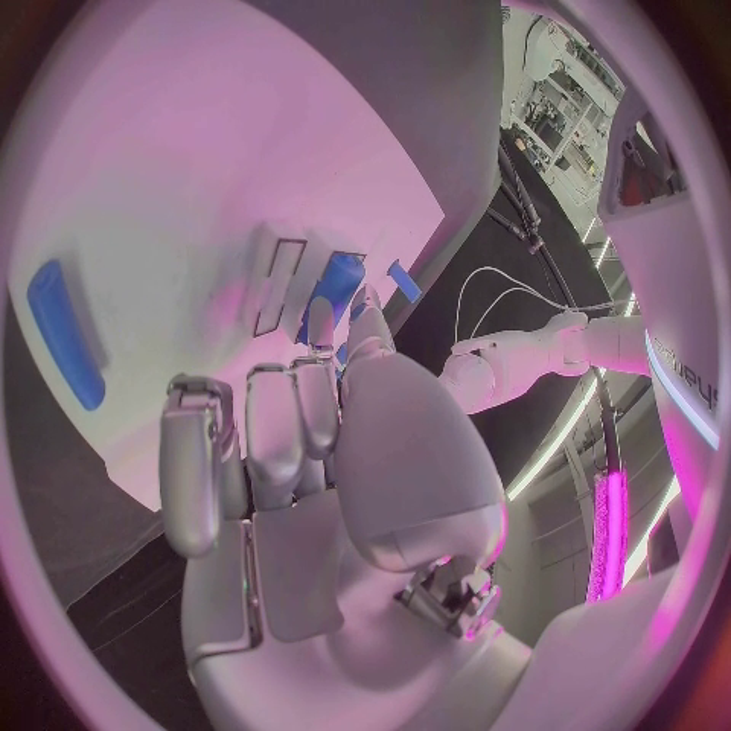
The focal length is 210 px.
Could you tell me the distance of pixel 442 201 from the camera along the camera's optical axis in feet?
0.720

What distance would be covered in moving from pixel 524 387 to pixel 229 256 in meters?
0.462

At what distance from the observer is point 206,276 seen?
0.245ft

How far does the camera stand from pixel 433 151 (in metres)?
0.133

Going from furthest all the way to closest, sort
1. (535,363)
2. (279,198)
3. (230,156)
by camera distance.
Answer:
(535,363) → (279,198) → (230,156)

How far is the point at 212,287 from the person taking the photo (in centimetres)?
8.1

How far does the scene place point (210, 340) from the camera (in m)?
0.101

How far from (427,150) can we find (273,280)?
149 mm

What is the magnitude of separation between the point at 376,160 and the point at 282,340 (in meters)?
0.130

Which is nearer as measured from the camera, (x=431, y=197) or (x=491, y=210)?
(x=431, y=197)

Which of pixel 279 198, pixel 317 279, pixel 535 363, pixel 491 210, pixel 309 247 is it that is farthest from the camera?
pixel 491 210

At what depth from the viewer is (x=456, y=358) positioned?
33.9cm

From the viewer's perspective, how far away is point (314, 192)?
9.1cm

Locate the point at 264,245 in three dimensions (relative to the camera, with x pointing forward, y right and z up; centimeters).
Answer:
(8.6, -4.5, 4.6)

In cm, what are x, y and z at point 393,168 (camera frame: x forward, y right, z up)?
(11.8, 2.5, 11.1)

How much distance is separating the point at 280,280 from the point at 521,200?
74.1cm

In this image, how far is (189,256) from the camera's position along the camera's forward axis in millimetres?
62

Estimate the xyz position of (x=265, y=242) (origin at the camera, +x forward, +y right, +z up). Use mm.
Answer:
(85, -44, 46)

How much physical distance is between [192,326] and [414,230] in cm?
23.3

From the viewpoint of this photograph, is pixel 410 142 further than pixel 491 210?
No

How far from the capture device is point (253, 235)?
0.268 feet

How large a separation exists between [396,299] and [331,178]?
322 millimetres

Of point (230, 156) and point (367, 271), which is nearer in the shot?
point (230, 156)
